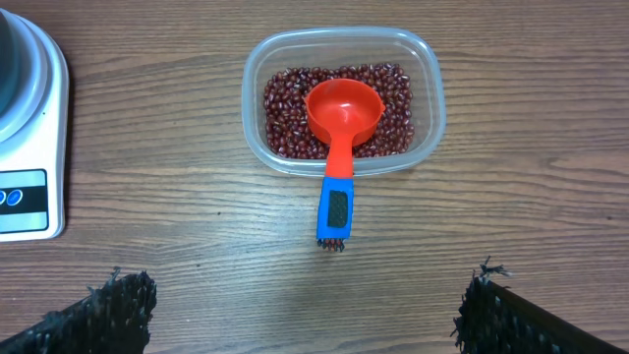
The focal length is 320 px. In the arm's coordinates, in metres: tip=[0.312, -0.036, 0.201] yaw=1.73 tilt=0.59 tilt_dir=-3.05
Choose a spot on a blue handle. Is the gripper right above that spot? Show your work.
Blue handle: at (335, 203)
Where the gripper would land: (301, 248)
Offset right in the picture ≈ 0.021 m
Offset up in the picture ≈ 0.036 m
Picture right, in the arm's axes = (cos(yaw), sin(yaw)) = (cos(1.73), sin(1.73)) = (-0.159, 0.987)
Picture up, in the arm's axes = (-sin(yaw), cos(yaw)) = (-0.987, -0.159)
Move = offset right × picture right + offset up × picture up = 0.021 × (-0.159, 0.987) + 0.036 × (-0.987, -0.159) = (-0.039, 0.015) m
New position = tip + move = (0.312, -0.036) + (-0.039, 0.015) = (0.273, -0.021) m
Distance to move = √((-0.039)² + 0.015²) = 0.042 m
Lined up (within 0.02 m)? 0.042 ≥ 0.02, so no
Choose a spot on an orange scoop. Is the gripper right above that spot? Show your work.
Orange scoop: at (344, 102)
Where the gripper would land: (301, 248)
Offset right in the picture ≈ 0.037 m
Offset up in the picture ≈ 0.134 m
Picture right, in the arm's axes = (cos(yaw), sin(yaw)) = (cos(1.73), sin(1.73)) = (-0.159, 0.987)
Picture up, in the arm's axes = (-sin(yaw), cos(yaw)) = (-0.987, -0.159)
Move = offset right × picture right + offset up × picture up = 0.037 × (-0.159, 0.987) + 0.134 × (-0.987, -0.159) = (-0.138, 0.015) m
New position = tip + move = (0.312, -0.036) + (-0.138, 0.015) = (0.174, -0.021) m
Distance to move = √((-0.138)² + 0.015²) = 0.139 m
Lined up (within 0.02 m)? 0.139 ≥ 0.02, so no
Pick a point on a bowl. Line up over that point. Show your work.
Bowl: at (332, 47)
Where the gripper would land: (301, 248)
Offset right in the picture ≈ 0.022 m
Offset up in the picture ≈ 0.170 m
Picture right, in the arm's axes = (cos(yaw), sin(yaw)) = (cos(1.73), sin(1.73)) = (-0.159, 0.987)
Picture up, in the arm's axes = (-sin(yaw), cos(yaw)) = (-0.987, -0.159)
Move = offset right × picture right + offset up × picture up = 0.022 × (-0.159, 0.987) + 0.170 × (-0.987, -0.159) = (-0.171, -0.005) m
New position = tip + move = (0.312, -0.036) + (-0.171, -0.005) = (0.141, -0.041) m
Distance to move = √((-0.171)² + (-0.005)²) = 0.171 m
Lined up already (within 0.02 m)? 0.171 ≥ 0.02, so no
